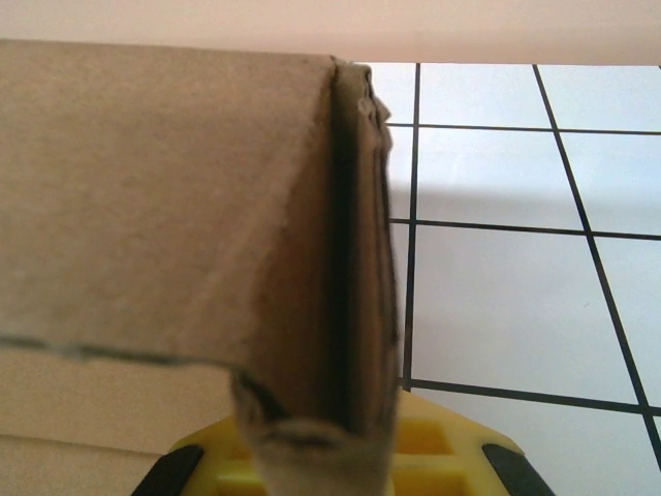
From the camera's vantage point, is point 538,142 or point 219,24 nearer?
point 538,142

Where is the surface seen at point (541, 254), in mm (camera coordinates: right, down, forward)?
(117, 1, 225)

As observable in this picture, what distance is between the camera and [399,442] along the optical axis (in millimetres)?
71

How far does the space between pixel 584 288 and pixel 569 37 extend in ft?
0.84

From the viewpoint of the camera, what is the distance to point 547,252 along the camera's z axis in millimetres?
226

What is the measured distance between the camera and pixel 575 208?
0.24 meters

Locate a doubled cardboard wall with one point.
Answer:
(156,207)

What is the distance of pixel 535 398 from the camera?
0.18 metres

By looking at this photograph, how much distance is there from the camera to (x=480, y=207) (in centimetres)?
25.1

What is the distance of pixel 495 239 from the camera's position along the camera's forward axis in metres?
0.23

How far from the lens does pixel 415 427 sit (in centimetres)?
7.0

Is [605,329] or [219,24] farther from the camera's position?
[219,24]

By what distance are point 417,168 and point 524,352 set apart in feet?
0.46

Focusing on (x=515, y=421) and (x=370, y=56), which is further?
(x=370, y=56)

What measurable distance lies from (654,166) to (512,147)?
8.8cm

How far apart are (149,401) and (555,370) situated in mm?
182

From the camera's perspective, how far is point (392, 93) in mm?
339

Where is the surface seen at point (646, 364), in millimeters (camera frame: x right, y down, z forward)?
(143, 51, 183)
